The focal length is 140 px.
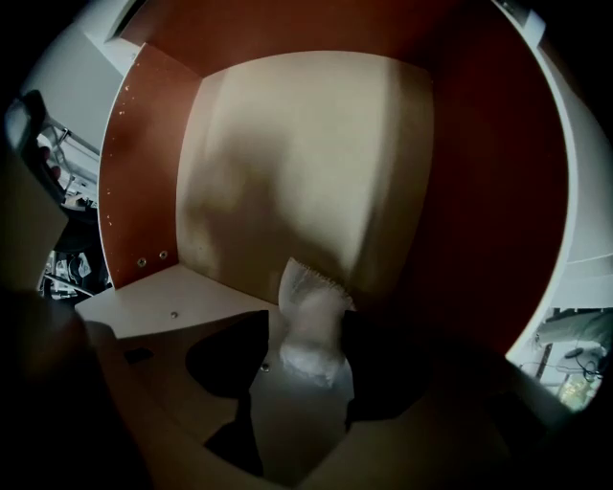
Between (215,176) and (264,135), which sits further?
(215,176)

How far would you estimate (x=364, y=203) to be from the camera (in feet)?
0.345

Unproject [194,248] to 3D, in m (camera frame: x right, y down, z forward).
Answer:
(-0.144, 0.006, 0.160)

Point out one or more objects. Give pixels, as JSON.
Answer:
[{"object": "little packet", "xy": [308, 311]}, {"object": "drawer", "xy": [145, 173]}]

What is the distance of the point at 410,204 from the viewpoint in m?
0.097

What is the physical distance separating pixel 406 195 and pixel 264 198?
11.7 cm

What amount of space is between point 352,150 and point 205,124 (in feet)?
0.536

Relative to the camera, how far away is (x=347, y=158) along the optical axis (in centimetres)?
9.9

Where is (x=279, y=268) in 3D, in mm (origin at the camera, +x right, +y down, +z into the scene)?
(-26, 24, 137)

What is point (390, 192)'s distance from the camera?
9.8cm

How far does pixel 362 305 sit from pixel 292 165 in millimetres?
141

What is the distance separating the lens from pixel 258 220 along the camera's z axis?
0.130 meters

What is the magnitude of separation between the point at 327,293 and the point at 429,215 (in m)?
0.096

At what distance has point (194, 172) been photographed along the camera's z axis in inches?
5.23

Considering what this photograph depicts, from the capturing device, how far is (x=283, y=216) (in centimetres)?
12.3

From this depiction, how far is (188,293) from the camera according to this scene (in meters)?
0.134

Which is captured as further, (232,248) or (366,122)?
(232,248)
